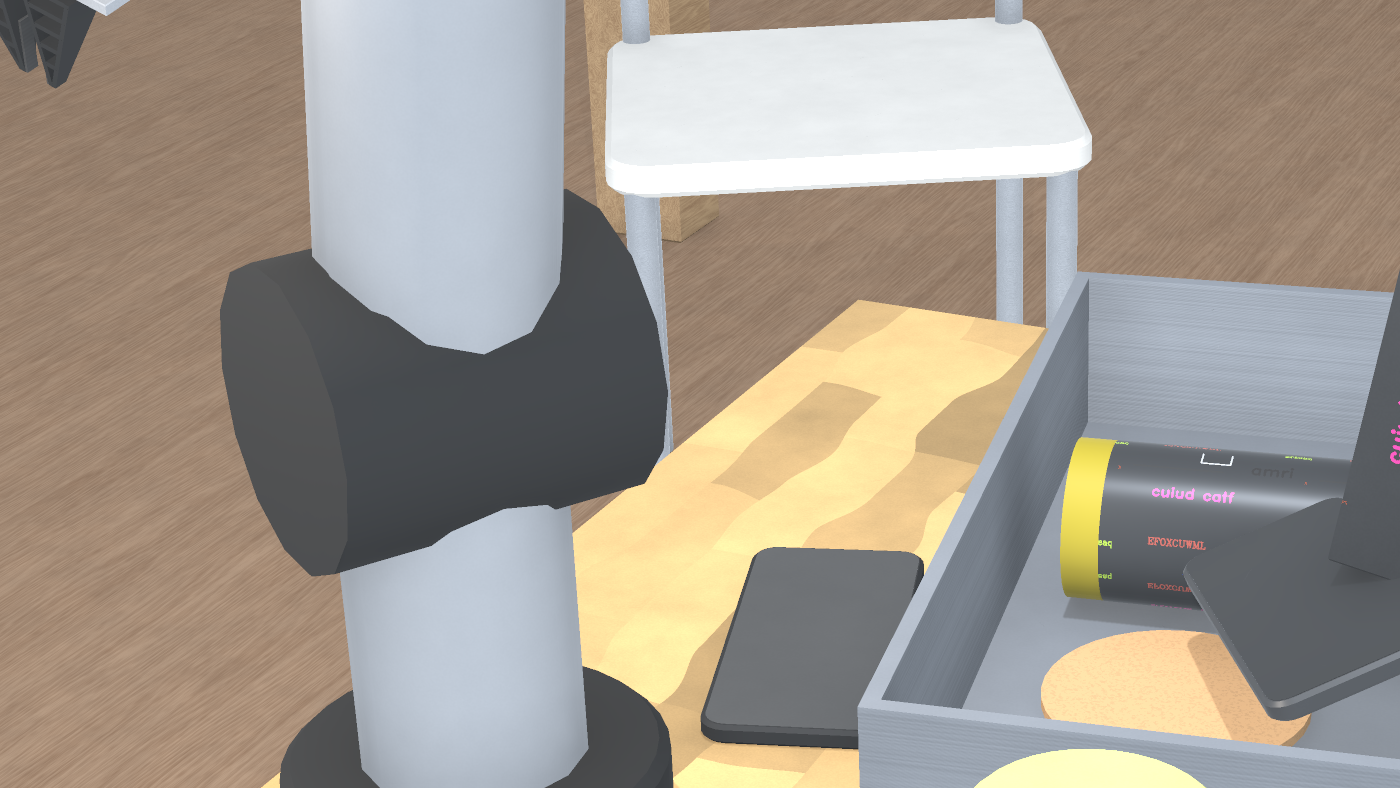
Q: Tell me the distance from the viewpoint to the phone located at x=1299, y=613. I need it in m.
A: From where the picture was taken, the phone located at x=1299, y=613 is about 0.98 meters away.
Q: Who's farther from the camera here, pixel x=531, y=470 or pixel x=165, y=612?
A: In this photo, of pixel x=531, y=470 and pixel x=165, y=612, the more distant one is pixel x=165, y=612.
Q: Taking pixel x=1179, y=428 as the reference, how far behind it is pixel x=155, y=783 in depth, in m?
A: The depth offset of pixel x=155, y=783 relative to pixel x=1179, y=428 is 1.15 meters.
